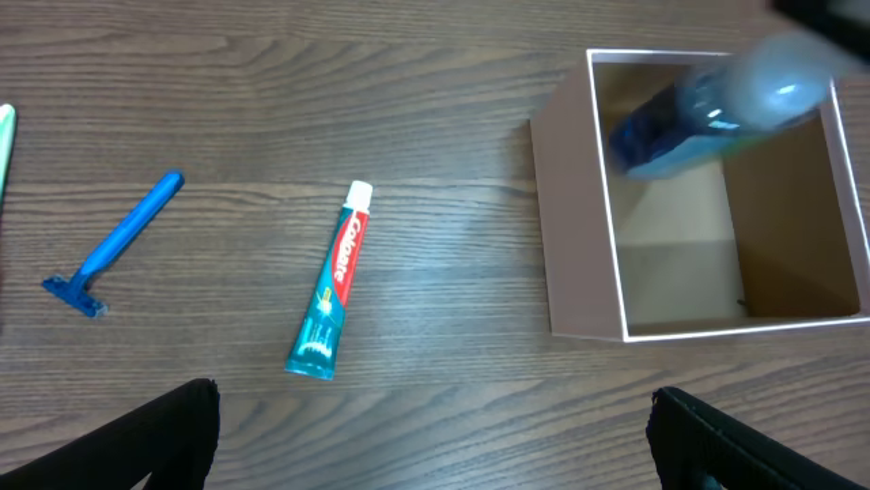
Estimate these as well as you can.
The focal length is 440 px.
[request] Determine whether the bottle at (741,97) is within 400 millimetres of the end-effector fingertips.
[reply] yes
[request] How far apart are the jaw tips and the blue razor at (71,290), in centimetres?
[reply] That's about 31.6 centimetres.
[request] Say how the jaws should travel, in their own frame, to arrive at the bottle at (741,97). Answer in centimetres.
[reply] In gripper coordinates, the offset from the fingertips to the bottle at (741,97) is 15.8 centimetres right, 4.2 centimetres up and 16.7 centimetres forward.
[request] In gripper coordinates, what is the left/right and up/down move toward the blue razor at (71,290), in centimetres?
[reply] The gripper should go 24.6 centimetres left and 8.4 centimetres down.
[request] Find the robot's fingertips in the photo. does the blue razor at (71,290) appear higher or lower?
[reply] The blue razor at (71,290) is higher in the photo.
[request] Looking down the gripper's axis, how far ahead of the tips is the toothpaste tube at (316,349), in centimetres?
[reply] About 17.8 centimetres.
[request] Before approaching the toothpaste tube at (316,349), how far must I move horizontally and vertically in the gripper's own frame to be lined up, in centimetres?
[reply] Move 8.5 centimetres left and 13.1 centimetres down.
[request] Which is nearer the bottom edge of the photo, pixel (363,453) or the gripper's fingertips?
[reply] Pixel (363,453) is closer to the bottom edge than the gripper's fingertips.
